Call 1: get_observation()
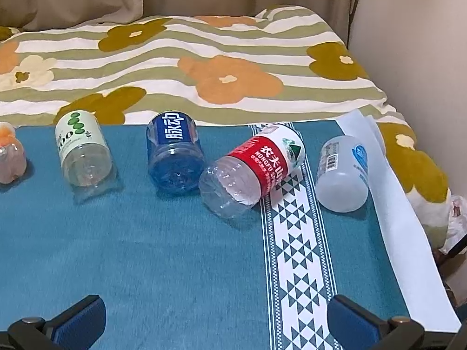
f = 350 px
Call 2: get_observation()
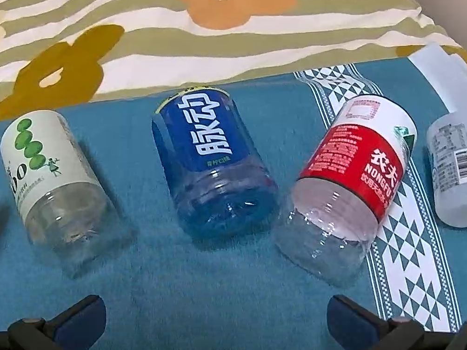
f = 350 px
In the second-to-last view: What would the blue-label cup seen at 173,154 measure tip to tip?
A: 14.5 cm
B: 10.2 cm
B
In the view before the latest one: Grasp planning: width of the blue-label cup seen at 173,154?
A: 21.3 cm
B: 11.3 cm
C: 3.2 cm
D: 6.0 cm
D
